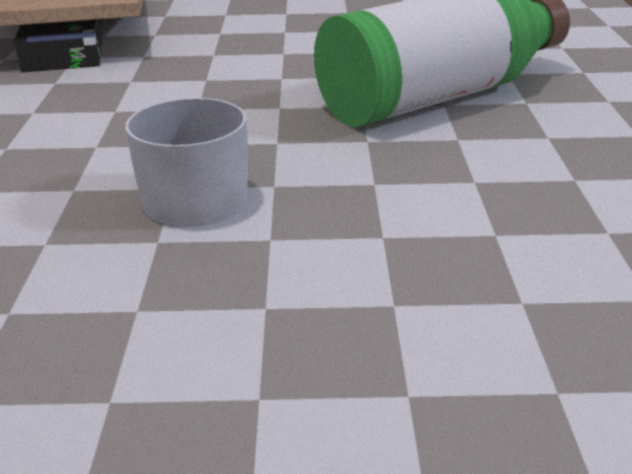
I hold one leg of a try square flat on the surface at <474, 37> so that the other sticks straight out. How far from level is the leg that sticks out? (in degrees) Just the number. 27
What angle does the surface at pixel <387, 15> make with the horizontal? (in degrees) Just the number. 14
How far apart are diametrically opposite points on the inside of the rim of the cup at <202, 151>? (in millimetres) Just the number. 47
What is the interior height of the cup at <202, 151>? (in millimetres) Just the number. 33
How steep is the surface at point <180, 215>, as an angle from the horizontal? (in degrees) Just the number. 84
